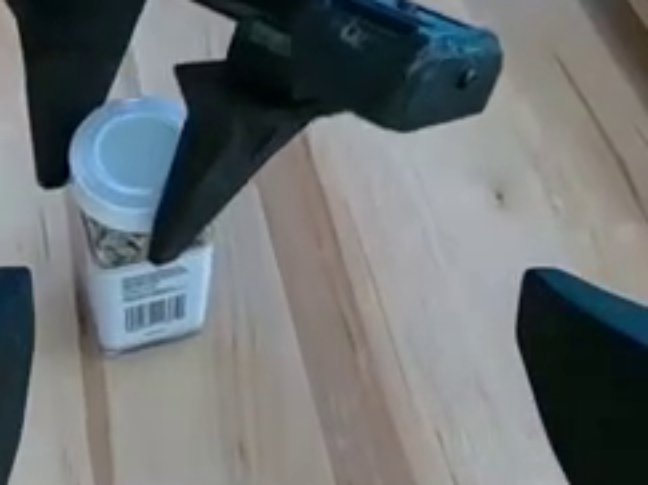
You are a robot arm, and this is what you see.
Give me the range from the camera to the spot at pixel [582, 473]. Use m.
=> roughly 0.098 m
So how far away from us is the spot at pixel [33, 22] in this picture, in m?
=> roughly 0.244 m
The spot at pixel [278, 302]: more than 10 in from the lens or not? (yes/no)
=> yes
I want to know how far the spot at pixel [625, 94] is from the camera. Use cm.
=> roughly 46.4 cm
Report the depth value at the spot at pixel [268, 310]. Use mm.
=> roughly 365 mm
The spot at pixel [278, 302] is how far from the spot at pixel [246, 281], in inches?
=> roughly 0.6 in
